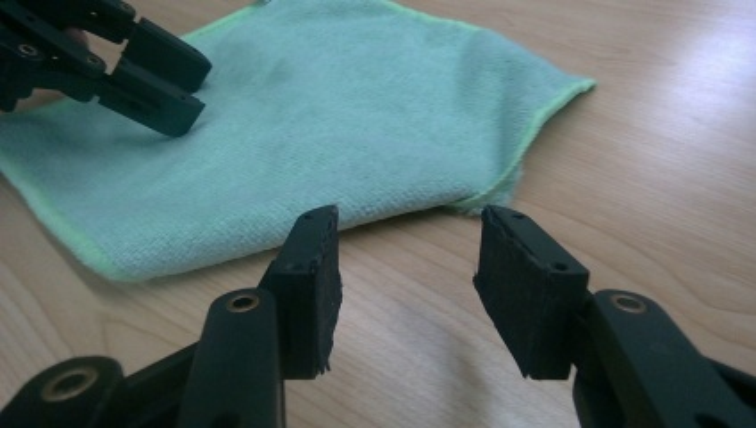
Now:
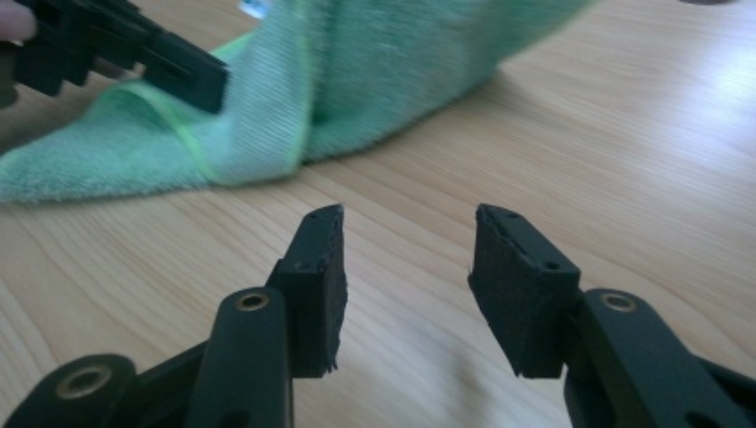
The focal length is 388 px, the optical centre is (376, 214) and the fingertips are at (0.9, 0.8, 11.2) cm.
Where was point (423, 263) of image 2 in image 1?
[422, 256]
